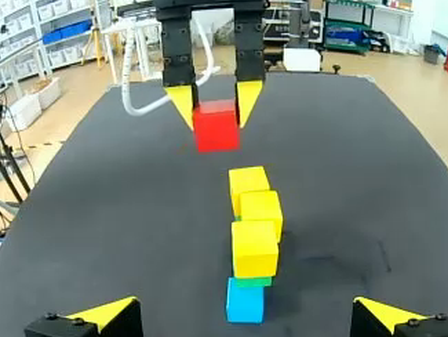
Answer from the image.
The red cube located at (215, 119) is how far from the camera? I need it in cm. Approximately 19.9 cm.
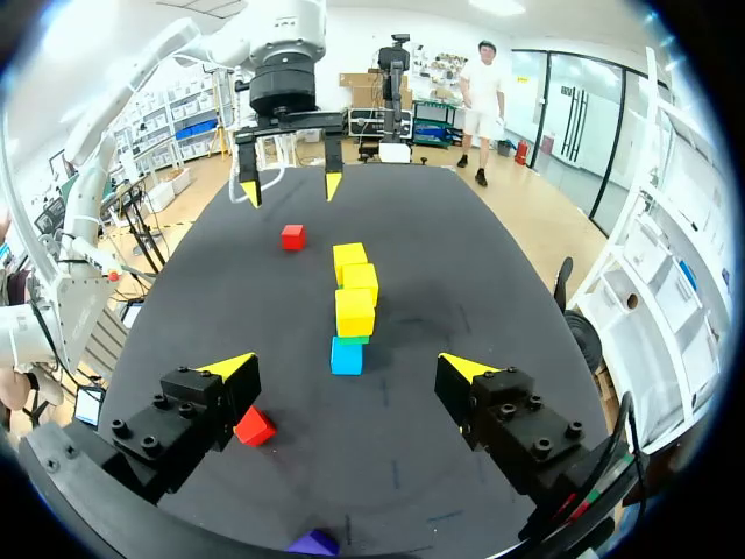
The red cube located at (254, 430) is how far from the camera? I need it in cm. Approximately 16.7 cm.
